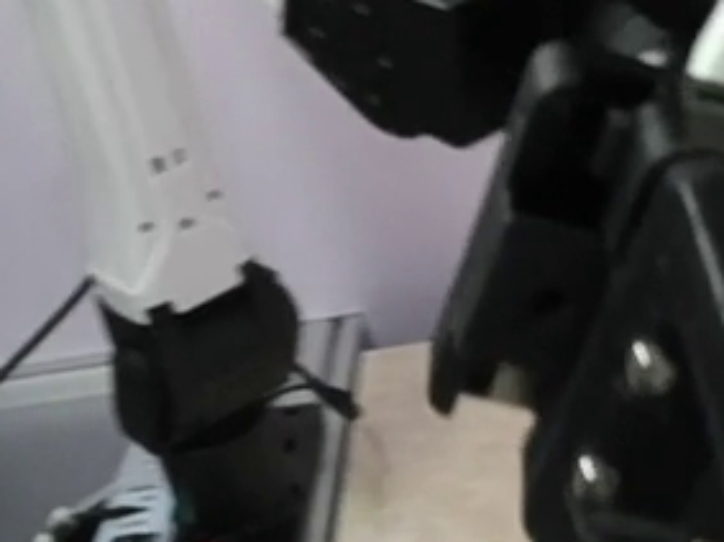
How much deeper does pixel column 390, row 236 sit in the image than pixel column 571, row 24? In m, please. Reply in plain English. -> Depth difference is 0.543 m.
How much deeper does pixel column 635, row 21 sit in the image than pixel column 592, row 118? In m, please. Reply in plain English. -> Depth difference is 0.061 m.
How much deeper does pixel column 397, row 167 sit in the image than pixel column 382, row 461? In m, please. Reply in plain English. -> Depth difference is 0.115 m.
